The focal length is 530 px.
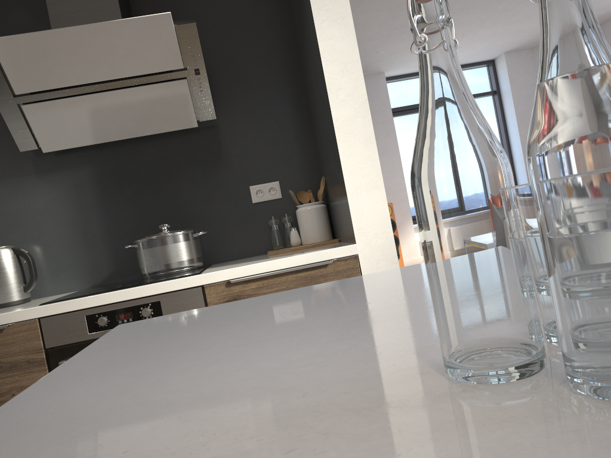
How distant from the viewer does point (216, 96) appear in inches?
101

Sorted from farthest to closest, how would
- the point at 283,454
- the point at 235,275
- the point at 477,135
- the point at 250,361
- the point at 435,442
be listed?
the point at 235,275, the point at 250,361, the point at 477,135, the point at 283,454, the point at 435,442

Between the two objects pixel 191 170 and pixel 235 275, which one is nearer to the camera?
pixel 235 275

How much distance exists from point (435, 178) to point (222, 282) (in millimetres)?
1717

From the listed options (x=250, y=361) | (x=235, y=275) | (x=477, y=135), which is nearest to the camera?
(x=477, y=135)

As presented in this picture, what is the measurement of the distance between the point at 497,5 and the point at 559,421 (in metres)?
6.74

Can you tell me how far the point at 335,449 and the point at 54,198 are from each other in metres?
2.54

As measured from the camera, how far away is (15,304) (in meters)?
2.28

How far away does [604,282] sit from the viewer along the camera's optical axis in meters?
0.26

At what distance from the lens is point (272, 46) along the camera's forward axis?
261 cm

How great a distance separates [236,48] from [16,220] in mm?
1331

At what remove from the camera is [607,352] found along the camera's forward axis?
0.27m

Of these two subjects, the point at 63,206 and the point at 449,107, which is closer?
the point at 449,107

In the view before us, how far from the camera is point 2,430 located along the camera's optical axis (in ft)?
1.41

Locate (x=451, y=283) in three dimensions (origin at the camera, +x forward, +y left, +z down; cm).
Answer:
(33, -9, 3)

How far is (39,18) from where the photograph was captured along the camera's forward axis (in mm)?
2500

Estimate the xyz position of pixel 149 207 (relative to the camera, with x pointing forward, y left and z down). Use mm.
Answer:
(2544, 750, -102)

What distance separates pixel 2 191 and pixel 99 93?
69 centimetres

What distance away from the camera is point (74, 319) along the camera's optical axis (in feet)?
6.34

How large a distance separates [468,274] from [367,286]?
0.53 metres

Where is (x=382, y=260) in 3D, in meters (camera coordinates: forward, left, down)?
(2.04, -0.30, 0.12)

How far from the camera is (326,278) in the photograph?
2021mm

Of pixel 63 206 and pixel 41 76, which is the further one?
pixel 63 206
